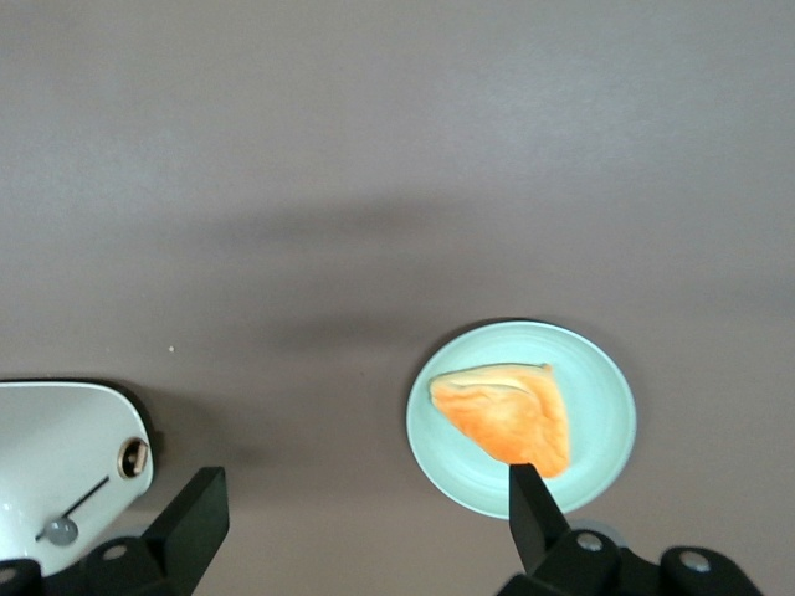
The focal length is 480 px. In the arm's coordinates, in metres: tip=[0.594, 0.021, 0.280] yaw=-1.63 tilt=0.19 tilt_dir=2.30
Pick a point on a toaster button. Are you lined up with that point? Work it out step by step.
Toaster button: at (56, 532)
Where the gripper would land: (435, 276)
Gap right in the image ~ -0.282 m
Gap up in the image ~ -0.173 m
Image right, in the arm's axes = (cos(yaw), sin(yaw)) = (cos(-1.63), sin(-1.63)) = (-0.059, -0.998)
Image up, in the arm's axes = (-sin(yaw), cos(yaw)) = (0.998, -0.059)
Move = gap right * image right + gap up * image up = -0.282 * (-0.059, -0.998) + (-0.173) * (0.998, -0.059) = (-0.156, 0.292) m
Goal = tip + move = (0.594, 0.021) + (-0.156, 0.292) = (0.438, 0.313) m
Distance to move = sqrt((-0.156)**2 + 0.292**2) = 0.331 m
Lined up (within 0.02 m)? 0.331 >= 0.02, so no
